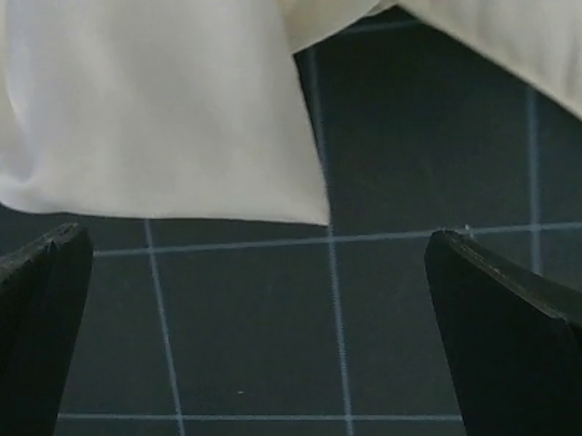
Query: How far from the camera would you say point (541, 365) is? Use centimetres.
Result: The depth is 9 centimetres.
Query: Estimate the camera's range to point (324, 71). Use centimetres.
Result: Somewhere near 29 centimetres.
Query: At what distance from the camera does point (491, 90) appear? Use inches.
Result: 11 inches.
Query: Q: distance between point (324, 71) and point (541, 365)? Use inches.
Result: 9 inches
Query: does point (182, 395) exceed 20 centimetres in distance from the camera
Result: Yes.
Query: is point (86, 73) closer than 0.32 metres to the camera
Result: Yes.
